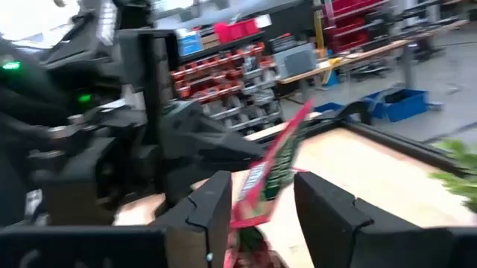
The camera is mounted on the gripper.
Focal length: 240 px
For the fingers to line up with the plant, the hand should shift 16.3cm to the right.
Looking down the gripper's axis, the fingertips are behind the plant by 6.4cm.
